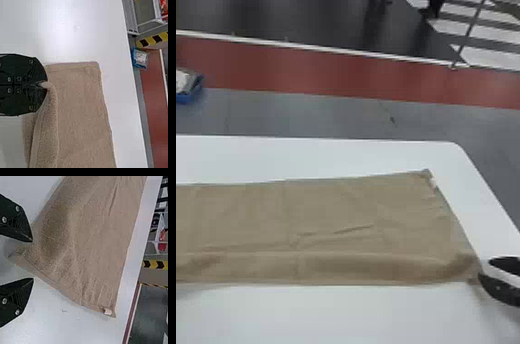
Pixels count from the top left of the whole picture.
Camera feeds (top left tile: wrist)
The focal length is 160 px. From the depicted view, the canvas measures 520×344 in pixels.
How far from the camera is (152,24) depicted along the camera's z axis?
6.288 ft

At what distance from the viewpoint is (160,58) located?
273.6cm

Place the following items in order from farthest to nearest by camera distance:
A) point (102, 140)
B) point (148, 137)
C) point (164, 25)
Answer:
1. point (148, 137)
2. point (164, 25)
3. point (102, 140)

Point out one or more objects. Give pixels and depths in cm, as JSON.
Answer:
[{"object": "towel", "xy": [80, 108], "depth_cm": 37.9}]

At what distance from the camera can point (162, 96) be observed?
2.64 m

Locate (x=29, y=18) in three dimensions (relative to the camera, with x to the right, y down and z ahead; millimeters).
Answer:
(-111, -137, 343)

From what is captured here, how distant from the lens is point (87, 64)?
1.340 ft

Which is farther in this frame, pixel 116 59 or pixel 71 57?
pixel 116 59

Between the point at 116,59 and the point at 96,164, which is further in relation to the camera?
the point at 116,59

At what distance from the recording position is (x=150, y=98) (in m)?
2.33

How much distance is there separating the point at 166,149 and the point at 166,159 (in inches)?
6.49

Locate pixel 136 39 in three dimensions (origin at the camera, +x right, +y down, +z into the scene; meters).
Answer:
(0.728, -0.617, 2.142)

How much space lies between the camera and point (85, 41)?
428mm

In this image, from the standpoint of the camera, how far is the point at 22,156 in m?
0.30

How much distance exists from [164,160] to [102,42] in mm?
2727

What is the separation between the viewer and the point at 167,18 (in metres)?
1.66

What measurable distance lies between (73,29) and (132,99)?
1.002ft

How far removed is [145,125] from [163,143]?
2.260 ft
